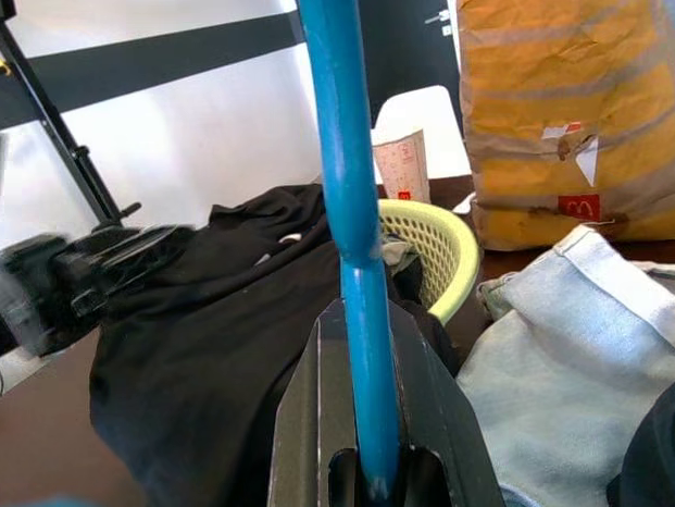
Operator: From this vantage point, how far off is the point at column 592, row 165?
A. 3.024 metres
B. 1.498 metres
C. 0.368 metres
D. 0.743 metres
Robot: C. 0.368 metres
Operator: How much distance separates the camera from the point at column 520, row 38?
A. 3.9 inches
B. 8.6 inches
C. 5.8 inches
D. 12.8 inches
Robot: D. 12.8 inches
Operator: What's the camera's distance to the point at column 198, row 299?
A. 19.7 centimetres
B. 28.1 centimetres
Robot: B. 28.1 centimetres
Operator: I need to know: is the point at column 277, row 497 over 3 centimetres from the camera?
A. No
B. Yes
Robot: B. Yes
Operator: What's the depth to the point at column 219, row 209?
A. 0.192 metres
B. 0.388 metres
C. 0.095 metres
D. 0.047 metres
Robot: B. 0.388 metres
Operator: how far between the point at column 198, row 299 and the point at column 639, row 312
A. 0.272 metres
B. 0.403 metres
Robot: A. 0.272 metres
